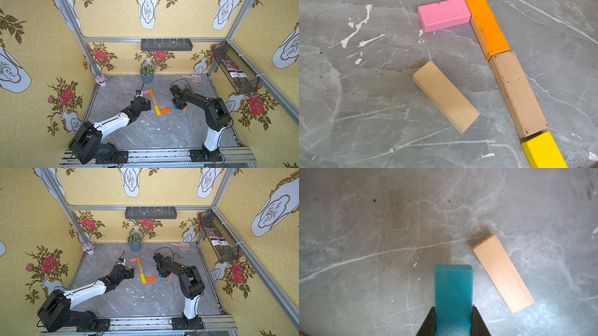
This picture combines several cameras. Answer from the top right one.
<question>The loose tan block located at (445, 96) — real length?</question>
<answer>About 7.5 centimeters.</answer>
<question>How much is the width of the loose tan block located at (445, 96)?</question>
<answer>About 2.6 centimeters.</answer>
